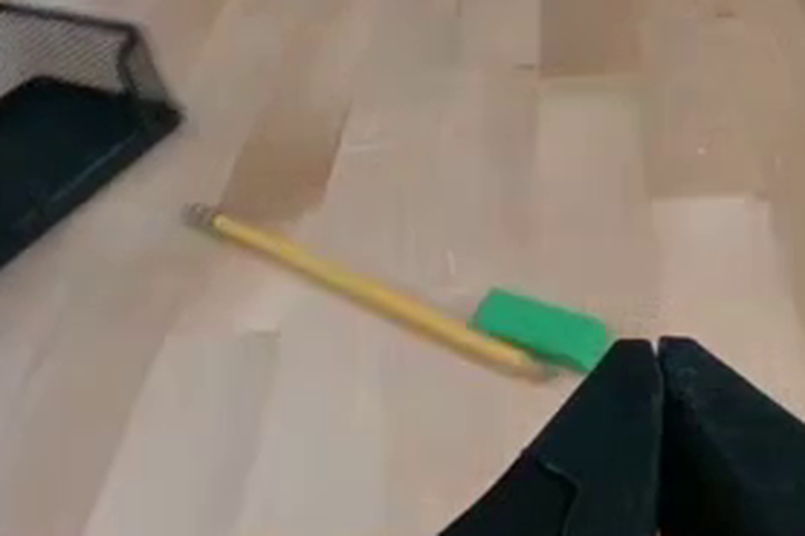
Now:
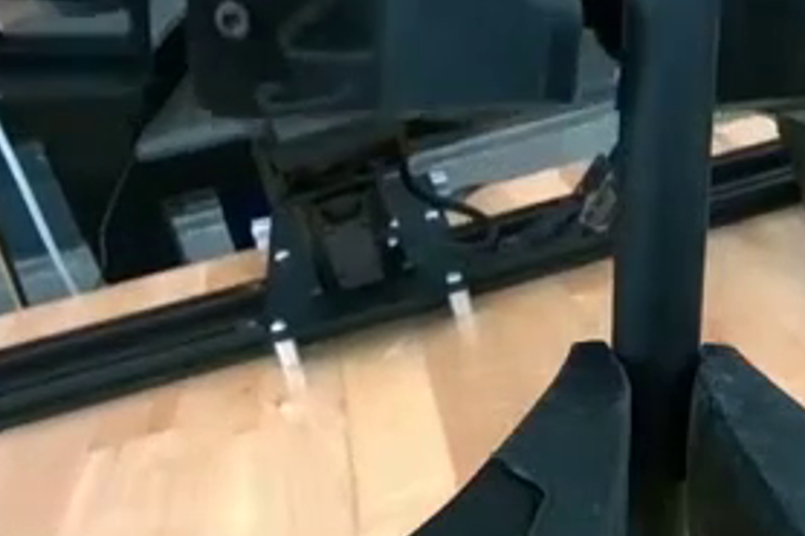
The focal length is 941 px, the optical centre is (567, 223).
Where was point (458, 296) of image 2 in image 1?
out of view
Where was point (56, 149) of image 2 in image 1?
out of view
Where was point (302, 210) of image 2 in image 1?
out of view
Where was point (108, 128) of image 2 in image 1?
out of view
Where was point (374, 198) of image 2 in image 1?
out of view
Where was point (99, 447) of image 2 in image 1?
out of view
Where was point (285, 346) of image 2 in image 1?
out of view
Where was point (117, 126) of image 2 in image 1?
out of view
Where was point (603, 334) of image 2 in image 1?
out of view
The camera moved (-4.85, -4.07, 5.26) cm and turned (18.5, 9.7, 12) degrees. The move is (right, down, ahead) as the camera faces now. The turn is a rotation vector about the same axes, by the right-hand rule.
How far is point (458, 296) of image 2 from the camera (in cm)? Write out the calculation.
Match in image 1: out of view, so can't triangulate
Estimated depth ~ 56.4 cm
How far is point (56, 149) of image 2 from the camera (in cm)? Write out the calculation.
Match in image 1: out of view, so can't triangulate
Estimated depth ~ 80.9 cm
